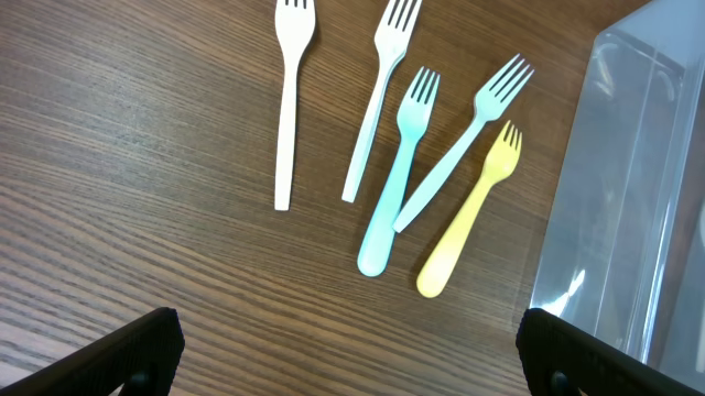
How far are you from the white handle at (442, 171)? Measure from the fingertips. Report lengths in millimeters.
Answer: Approx. 200 mm.
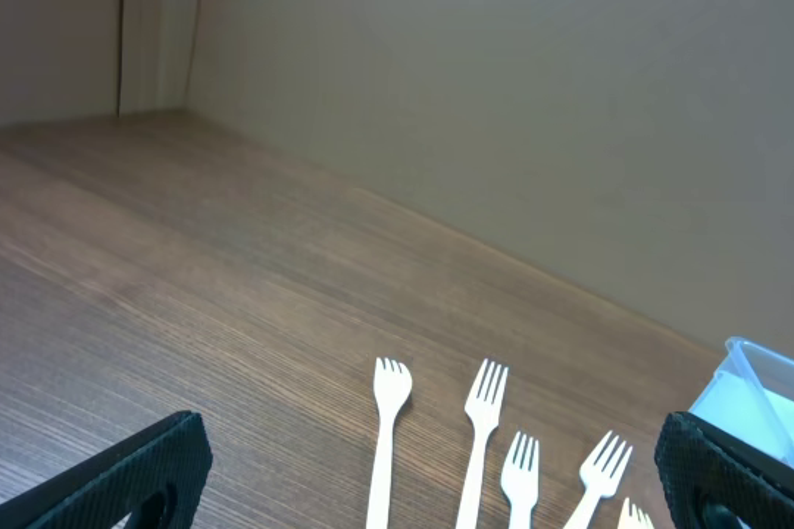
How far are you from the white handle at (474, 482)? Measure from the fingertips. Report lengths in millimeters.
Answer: Approx. 234 mm.
